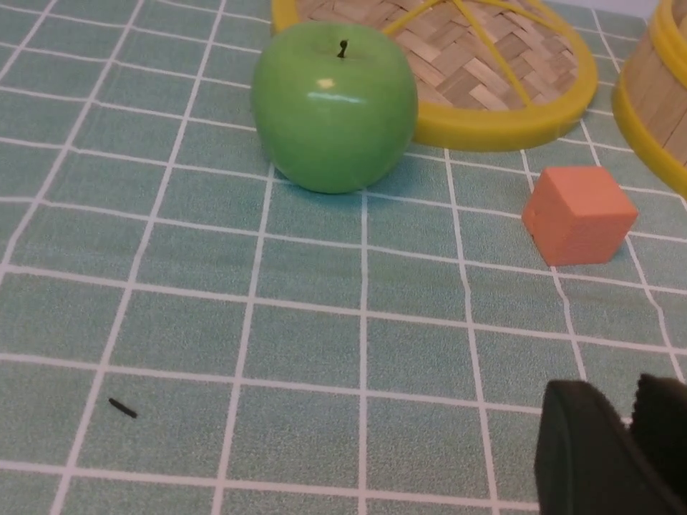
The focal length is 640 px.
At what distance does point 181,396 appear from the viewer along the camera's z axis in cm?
23.8

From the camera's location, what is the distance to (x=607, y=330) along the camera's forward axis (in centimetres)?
30.1

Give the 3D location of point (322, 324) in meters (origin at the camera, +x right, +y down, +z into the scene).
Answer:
(-0.009, 0.028, 0.273)

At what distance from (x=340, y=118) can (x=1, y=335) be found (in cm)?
15.8

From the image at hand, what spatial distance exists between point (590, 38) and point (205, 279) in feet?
1.293

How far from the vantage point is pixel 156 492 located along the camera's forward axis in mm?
212

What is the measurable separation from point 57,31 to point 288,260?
218 millimetres

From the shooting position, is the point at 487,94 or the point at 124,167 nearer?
the point at 124,167

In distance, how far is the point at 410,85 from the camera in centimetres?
30.2

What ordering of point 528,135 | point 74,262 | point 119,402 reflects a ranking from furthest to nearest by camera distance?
point 528,135 → point 74,262 → point 119,402

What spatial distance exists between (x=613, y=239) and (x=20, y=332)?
0.268m

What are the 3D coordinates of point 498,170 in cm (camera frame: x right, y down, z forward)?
(9.0, -5.1, 37.4)

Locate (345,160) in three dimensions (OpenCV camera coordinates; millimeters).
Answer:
(1, -44, 297)

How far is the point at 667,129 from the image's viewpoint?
1.273ft

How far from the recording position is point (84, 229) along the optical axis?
0.285m

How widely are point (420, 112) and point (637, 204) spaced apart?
0.455 ft

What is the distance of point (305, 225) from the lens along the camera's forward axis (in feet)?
1.025

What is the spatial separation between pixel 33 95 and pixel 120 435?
20.7cm

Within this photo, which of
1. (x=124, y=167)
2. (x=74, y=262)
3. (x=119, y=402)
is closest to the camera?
(x=119, y=402)

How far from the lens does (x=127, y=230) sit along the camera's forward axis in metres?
0.290

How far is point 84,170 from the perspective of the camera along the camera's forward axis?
31.1 cm

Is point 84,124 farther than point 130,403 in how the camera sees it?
Yes

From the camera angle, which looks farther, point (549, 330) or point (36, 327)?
point (549, 330)
